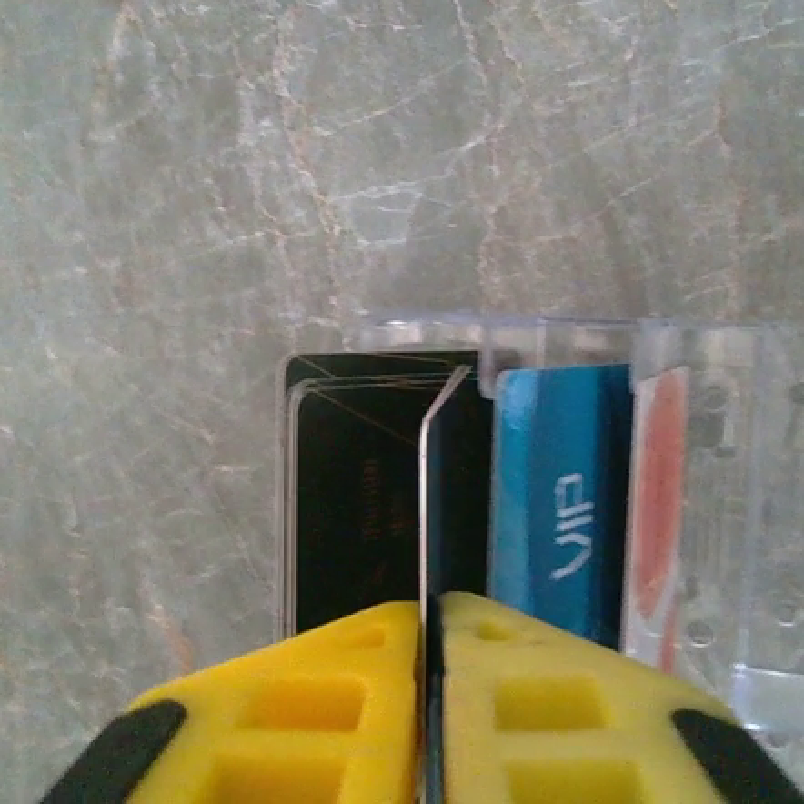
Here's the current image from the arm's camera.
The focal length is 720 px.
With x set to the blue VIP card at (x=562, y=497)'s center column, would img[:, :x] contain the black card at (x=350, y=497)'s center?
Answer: yes
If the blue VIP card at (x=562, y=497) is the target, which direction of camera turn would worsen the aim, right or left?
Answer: left
